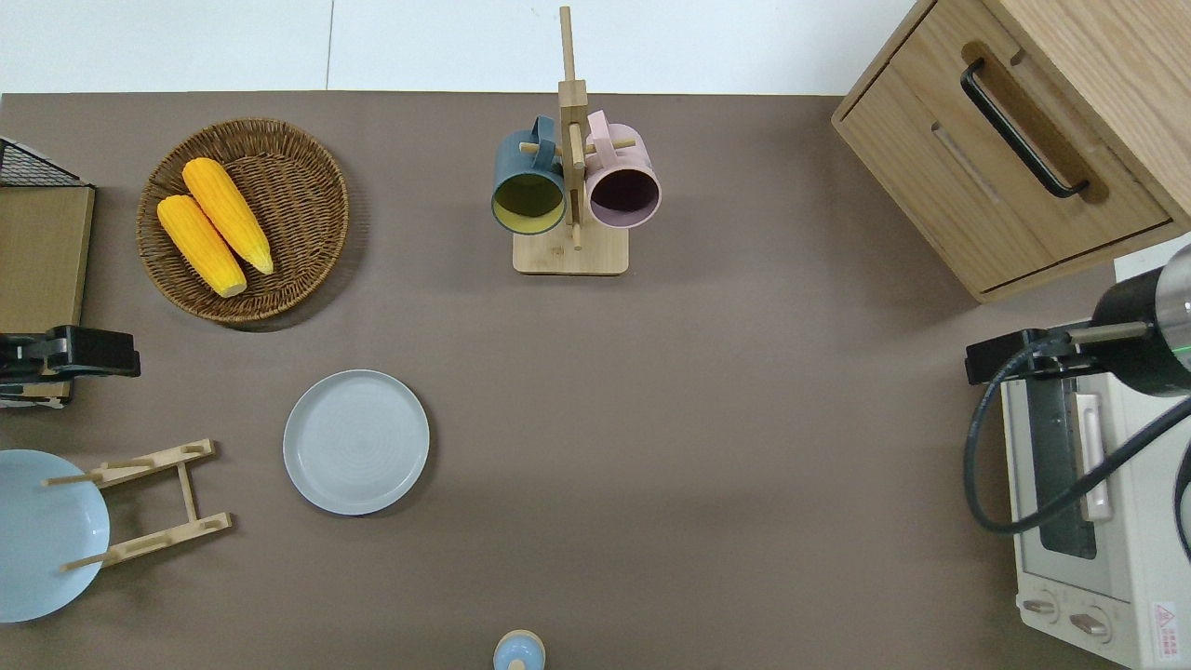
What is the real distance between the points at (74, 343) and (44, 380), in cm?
4.5
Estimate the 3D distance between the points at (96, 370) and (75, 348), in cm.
4.7
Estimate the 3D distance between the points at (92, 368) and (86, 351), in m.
0.039
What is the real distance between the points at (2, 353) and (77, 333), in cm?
3.9
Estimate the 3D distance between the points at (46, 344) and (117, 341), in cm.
4.9
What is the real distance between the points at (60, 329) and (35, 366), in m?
0.033
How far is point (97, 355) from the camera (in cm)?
44.4
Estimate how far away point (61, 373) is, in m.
0.453
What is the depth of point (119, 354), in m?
0.469
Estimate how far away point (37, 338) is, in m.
0.446
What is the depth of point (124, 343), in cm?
47.2
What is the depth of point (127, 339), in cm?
47.4
